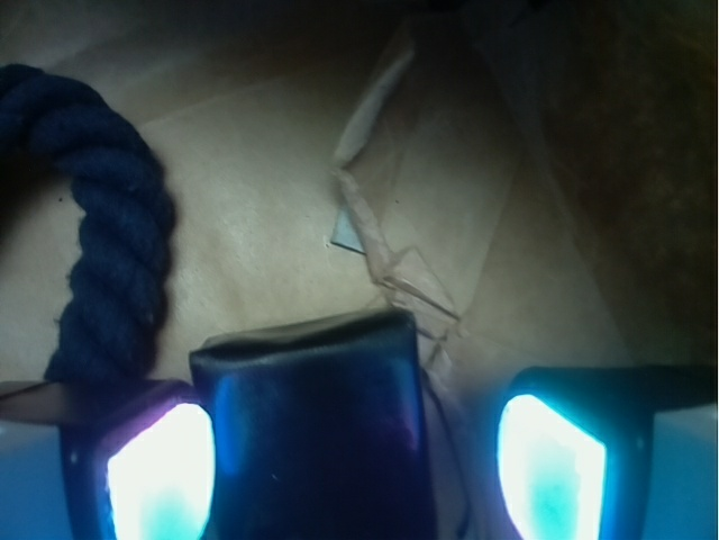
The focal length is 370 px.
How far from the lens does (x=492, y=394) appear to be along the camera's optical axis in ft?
0.29

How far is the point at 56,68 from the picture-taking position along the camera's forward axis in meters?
0.08

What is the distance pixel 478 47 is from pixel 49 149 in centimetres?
10.5

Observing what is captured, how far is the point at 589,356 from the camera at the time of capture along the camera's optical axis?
0.306 feet

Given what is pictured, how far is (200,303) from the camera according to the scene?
86 mm

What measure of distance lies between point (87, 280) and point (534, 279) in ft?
0.34

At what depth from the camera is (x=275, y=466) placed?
0.07 m

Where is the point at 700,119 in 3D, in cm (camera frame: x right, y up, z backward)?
(8.3, 3.6, -7.5)

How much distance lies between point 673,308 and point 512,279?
4.3cm

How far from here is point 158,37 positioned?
0.281 feet

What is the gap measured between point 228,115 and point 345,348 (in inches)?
2.50

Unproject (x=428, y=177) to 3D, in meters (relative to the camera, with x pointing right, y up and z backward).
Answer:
(0.022, 0.025, -0.093)

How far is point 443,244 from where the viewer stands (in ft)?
0.30

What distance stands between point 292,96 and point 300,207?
0.094 ft

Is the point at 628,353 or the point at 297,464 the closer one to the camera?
the point at 297,464

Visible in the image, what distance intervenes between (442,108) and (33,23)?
0.10 meters

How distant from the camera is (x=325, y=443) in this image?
0.07 m

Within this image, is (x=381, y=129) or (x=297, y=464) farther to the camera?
(x=381, y=129)

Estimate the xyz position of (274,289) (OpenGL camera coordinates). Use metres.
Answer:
(-0.016, -0.003, -0.088)

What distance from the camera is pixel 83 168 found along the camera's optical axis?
73 millimetres
